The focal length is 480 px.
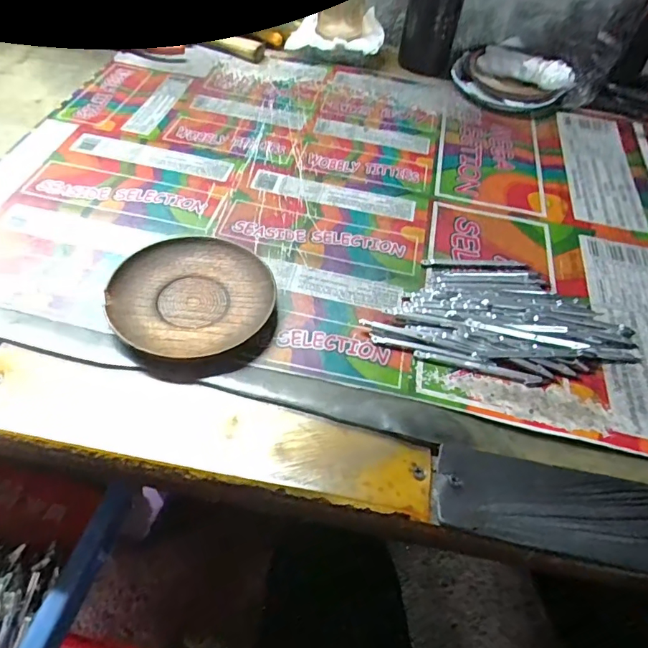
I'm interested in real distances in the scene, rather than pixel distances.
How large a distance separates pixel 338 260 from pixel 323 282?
0.028 m

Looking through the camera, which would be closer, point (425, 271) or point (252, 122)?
point (425, 271)

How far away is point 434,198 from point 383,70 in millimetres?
262

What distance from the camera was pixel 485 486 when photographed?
279 mm

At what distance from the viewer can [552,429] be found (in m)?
0.317

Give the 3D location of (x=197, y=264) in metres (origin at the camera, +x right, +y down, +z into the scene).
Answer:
(-0.099, -0.047, 0.374)

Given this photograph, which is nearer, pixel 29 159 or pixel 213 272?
pixel 213 272

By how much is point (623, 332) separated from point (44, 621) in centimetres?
45.7

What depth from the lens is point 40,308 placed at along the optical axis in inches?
13.37

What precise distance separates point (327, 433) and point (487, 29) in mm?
607

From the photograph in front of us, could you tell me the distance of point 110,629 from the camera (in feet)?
2.522

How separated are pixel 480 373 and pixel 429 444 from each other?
76 mm

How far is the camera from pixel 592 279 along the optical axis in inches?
16.37

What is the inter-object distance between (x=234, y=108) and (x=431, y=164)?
0.226m

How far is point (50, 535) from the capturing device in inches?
15.84

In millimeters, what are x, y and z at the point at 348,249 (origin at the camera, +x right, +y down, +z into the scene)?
(21, -65, 413)

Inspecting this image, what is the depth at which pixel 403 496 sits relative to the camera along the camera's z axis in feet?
0.929

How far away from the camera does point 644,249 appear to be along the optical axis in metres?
0.448

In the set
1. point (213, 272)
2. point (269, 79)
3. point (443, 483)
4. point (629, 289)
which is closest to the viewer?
point (443, 483)

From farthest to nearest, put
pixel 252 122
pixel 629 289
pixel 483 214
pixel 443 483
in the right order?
pixel 252 122, pixel 483 214, pixel 629 289, pixel 443 483

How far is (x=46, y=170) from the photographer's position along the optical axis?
43.5 cm

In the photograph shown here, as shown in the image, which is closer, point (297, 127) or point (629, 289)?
point (629, 289)

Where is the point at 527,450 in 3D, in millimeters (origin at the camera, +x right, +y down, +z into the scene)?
(130, 81, 306)
